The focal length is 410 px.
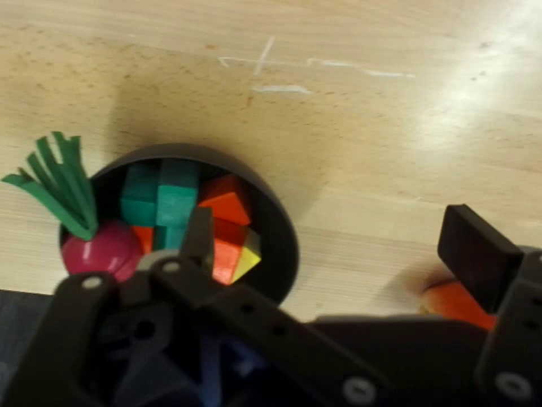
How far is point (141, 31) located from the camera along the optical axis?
28.4cm

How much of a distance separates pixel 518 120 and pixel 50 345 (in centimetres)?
34.3

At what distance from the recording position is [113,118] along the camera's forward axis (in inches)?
12.32

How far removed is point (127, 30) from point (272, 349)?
0.271m

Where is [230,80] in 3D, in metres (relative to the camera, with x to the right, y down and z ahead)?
(-0.030, -0.089, 0.300)

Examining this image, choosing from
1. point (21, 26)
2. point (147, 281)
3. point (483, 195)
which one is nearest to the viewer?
point (147, 281)

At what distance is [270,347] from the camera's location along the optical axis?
77 millimetres

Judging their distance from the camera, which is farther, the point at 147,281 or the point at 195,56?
the point at 195,56

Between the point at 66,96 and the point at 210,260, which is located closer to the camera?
the point at 210,260

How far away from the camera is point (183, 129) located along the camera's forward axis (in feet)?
1.044

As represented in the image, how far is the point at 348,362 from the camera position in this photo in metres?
0.071

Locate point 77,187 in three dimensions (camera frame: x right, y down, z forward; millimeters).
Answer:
(-122, -10, 259)

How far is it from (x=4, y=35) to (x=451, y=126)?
1.078 ft

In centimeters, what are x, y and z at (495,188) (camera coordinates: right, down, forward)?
(18.6, -1.2, 34.8)

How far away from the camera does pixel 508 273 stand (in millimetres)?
124

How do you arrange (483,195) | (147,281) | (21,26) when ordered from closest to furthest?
(147,281)
(21,26)
(483,195)

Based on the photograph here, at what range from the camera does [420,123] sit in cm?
31.7

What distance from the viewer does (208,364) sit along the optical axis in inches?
3.86

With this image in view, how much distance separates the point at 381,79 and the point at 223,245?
0.543ft

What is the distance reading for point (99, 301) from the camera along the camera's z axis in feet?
0.316

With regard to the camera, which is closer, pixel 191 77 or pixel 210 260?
pixel 210 260

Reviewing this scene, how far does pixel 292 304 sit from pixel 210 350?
1.069 feet

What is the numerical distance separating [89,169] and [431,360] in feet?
1.031
